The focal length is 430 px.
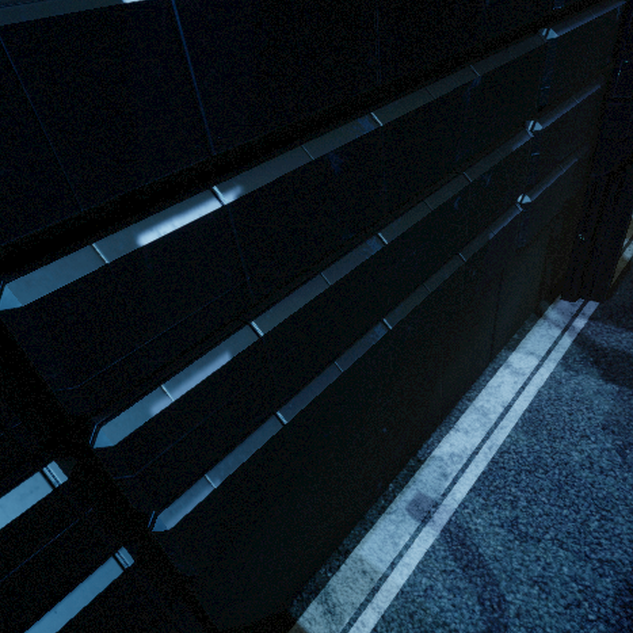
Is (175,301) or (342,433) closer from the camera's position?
(175,301)

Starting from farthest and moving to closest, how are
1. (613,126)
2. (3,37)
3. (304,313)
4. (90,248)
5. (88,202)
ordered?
(613,126) → (304,313) → (90,248) → (88,202) → (3,37)

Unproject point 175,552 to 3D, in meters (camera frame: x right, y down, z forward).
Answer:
(-1.04, 1.74, 3.03)

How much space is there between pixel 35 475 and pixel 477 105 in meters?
4.61

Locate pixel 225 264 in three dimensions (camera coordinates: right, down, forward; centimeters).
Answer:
(-55, -30, 258)

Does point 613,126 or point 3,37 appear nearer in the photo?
point 3,37

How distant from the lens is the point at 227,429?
9.84 feet

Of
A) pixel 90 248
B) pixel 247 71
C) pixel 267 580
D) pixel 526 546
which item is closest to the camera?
pixel 90 248

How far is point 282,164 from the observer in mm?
2753

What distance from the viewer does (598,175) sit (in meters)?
7.84

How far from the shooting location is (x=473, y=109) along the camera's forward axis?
168 inches

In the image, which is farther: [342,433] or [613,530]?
[613,530]

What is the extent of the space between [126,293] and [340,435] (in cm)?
318

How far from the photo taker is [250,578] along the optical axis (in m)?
4.20

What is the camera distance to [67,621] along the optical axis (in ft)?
7.96

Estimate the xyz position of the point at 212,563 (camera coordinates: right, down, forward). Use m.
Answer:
(-0.93, 2.19, 3.67)

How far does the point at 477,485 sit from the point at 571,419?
1949 mm

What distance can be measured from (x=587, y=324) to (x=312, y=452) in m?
6.98

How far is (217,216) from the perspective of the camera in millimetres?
2436

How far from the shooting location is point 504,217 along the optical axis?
5.86m

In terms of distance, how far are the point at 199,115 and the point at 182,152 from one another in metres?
0.20

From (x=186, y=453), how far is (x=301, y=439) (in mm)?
1241

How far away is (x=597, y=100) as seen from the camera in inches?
275
